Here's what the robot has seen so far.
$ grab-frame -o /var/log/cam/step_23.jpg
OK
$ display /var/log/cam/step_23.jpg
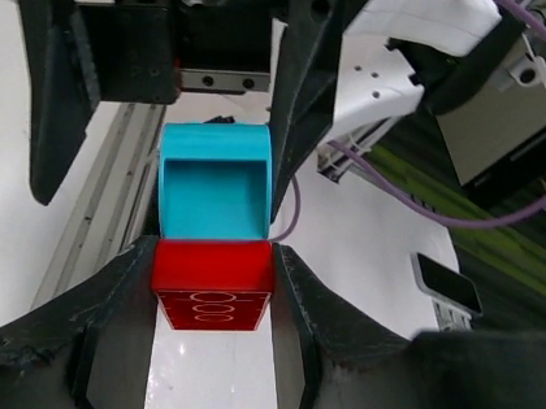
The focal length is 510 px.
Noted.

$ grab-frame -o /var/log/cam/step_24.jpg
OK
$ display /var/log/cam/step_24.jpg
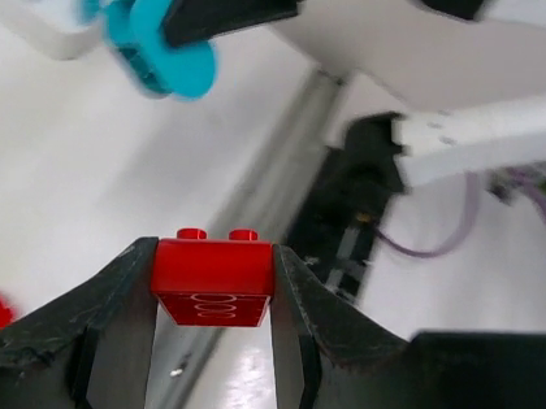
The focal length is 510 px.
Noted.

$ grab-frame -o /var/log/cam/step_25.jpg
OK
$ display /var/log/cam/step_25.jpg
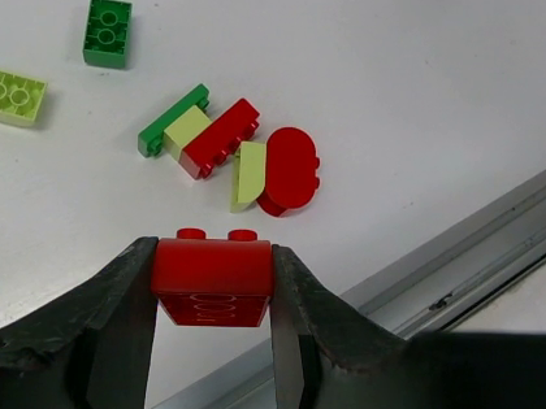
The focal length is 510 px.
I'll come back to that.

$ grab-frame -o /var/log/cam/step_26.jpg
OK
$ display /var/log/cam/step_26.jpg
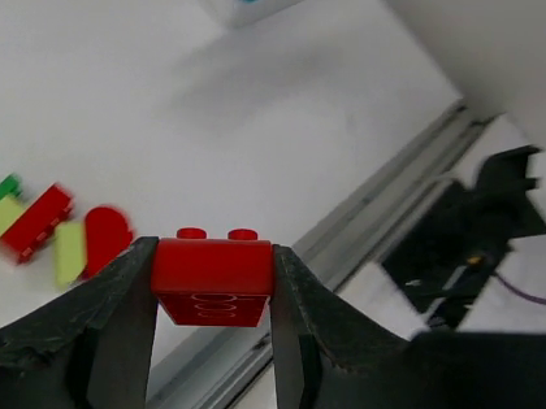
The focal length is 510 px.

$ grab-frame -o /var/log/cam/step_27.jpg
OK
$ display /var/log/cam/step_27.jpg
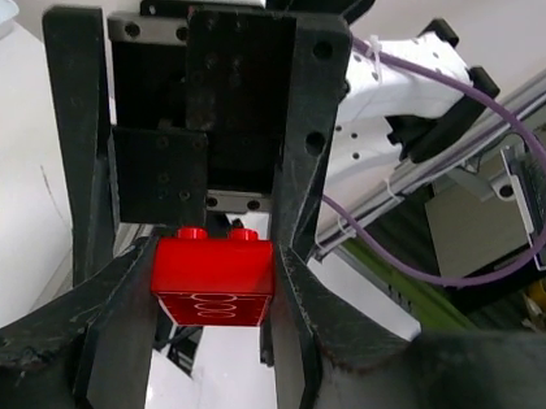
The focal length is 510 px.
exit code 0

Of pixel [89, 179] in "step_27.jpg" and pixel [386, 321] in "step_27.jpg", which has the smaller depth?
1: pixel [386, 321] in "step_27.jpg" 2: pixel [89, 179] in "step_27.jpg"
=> 2: pixel [89, 179] in "step_27.jpg"
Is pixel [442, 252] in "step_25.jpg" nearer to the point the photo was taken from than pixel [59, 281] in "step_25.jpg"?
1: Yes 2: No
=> 2: No
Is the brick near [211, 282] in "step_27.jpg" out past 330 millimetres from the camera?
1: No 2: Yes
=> 1: No
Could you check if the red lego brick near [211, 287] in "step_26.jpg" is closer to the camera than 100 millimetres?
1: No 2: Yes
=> 1: No
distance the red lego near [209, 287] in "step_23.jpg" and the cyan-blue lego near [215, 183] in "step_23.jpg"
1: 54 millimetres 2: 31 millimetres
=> 2: 31 millimetres
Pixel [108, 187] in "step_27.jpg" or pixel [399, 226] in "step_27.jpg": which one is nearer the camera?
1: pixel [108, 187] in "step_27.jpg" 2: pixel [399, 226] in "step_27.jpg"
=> 1: pixel [108, 187] in "step_27.jpg"
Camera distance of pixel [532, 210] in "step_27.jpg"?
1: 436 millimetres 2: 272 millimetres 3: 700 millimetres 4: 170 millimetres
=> 3: 700 millimetres
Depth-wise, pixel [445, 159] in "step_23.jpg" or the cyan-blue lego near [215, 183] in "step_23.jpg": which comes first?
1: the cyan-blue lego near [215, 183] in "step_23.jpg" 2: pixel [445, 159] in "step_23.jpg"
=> 1: the cyan-blue lego near [215, 183] in "step_23.jpg"
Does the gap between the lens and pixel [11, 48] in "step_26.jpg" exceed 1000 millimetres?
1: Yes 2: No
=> 2: No
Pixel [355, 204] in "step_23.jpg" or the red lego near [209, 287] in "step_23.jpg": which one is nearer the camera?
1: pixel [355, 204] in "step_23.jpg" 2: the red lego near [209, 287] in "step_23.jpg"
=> 2: the red lego near [209, 287] in "step_23.jpg"
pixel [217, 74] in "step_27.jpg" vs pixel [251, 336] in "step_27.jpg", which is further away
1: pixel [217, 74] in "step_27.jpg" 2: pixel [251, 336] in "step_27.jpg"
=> 2: pixel [251, 336] in "step_27.jpg"
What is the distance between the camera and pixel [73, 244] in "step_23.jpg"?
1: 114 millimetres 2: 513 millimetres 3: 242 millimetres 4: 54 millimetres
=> 2: 513 millimetres
